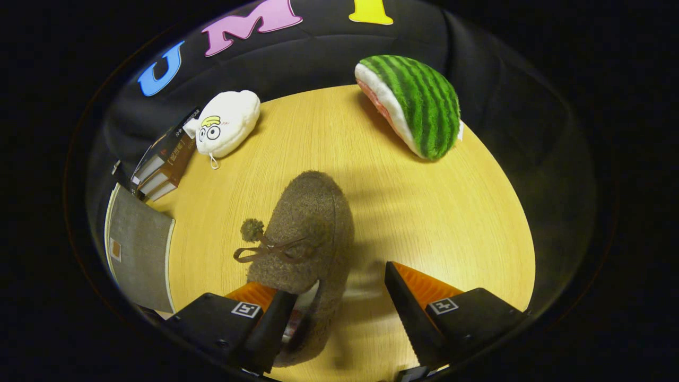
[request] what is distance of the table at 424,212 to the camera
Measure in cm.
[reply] Its depth is about 18.4 centimeters.
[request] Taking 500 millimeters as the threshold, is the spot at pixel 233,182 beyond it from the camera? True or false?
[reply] false
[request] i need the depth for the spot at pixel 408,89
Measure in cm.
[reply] Estimated at 15.9 centimeters.
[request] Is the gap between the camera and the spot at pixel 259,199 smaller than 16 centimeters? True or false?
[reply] false
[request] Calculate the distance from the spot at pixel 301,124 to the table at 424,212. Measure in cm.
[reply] My estimate is 29.4 centimeters.
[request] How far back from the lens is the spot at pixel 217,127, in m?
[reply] Its depth is about 0.243 meters.
